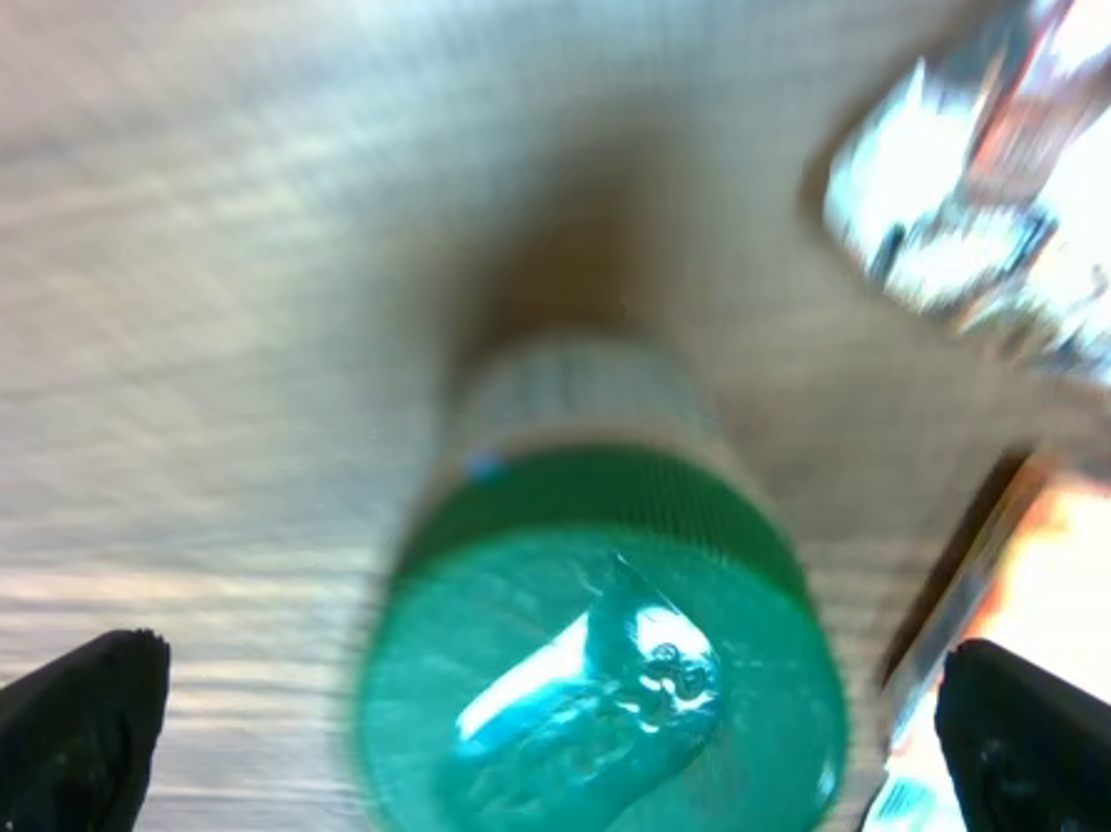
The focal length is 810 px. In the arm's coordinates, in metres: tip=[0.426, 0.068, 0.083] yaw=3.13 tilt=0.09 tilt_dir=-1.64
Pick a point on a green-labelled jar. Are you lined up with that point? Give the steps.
Green-labelled jar: pixel (599, 681)
Spot straight below the gripper: (554, 650)
Error right in the picture ≈ 0.005 m
Error up in the picture ≈ -0.005 m
Picture right, in the arm's axes = (cos(yaw), sin(yaw)) = (cos(3.13), sin(3.13)) = (-1.000, 0.012)
Picture up, in the arm's axes = (-sin(yaw), cos(yaw)) = (-0.012, -1.000)
Move = error right × picture right + error up × picture up = 0.005 × (-1.000, 0.012) + (-0.005) × (-0.012, -1.000) = (-0.005, 0.005) m
Goal = tip + move = (0.426, 0.068) + (-0.005, 0.005) = (0.421, 0.073) m
Length of the move = √((-0.005)² + 0.005²) = 0.007 m
Lined up (within 0.02 m)? 0.007 < 0.02, so yes
